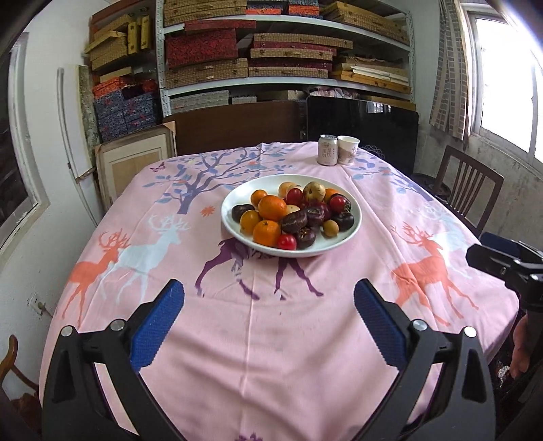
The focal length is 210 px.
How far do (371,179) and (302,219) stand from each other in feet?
1.135

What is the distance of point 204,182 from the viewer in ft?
1.776

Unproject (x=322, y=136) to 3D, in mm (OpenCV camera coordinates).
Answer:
(168, -269, 593)

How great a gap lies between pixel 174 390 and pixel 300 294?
19.8 centimetres

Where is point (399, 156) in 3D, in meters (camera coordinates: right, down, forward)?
(1.033, -0.527, 1.347)

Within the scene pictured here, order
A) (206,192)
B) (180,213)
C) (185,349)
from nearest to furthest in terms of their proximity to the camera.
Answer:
1. (185,349)
2. (180,213)
3. (206,192)

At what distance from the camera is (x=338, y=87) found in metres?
1.234

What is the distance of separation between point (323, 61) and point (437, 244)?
4.518 feet

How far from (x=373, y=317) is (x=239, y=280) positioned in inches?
8.92

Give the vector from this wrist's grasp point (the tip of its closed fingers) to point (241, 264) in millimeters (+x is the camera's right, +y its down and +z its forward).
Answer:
(-40, 27, 180)

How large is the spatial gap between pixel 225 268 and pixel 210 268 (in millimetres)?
23

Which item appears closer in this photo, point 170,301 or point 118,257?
point 170,301

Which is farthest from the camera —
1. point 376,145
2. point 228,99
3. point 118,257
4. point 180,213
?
point 376,145

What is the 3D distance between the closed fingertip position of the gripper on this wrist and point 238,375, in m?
0.134

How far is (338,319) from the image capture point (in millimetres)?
226

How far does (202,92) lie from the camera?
1134 mm

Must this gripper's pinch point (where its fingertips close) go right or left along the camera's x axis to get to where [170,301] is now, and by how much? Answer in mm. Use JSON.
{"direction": "left", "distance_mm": 50}

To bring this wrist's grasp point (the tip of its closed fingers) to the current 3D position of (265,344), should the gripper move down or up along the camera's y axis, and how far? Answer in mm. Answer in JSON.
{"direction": "down", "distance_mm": 102}

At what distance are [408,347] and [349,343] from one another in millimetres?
173

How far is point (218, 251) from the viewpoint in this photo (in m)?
0.335

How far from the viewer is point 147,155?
1.152 m

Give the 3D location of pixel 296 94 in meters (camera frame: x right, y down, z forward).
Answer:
(0.194, -0.899, 1.247)

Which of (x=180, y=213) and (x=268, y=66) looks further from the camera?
(x=268, y=66)

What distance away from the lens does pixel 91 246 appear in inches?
12.80

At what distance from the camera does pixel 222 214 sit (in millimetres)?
351

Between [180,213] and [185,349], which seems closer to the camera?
[185,349]

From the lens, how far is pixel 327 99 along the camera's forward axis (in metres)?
1.120
